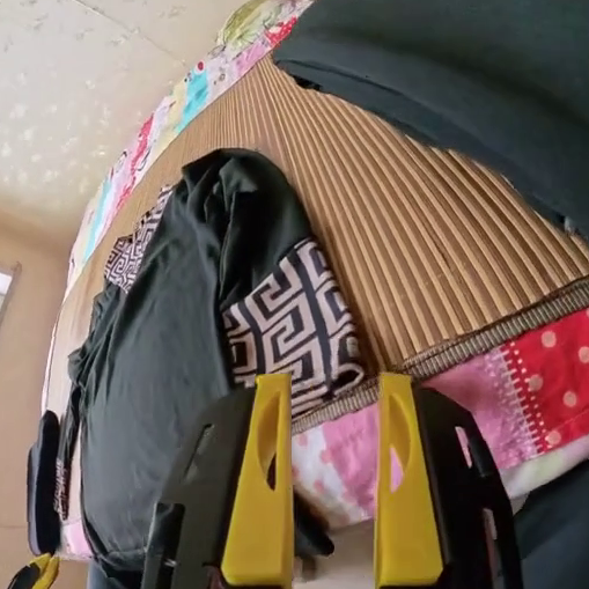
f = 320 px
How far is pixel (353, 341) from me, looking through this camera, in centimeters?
19.6 cm
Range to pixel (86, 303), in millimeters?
842 mm
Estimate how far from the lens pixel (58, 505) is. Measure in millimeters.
556 mm
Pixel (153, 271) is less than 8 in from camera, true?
no
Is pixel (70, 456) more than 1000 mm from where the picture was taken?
no
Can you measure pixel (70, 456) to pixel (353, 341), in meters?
0.749 m
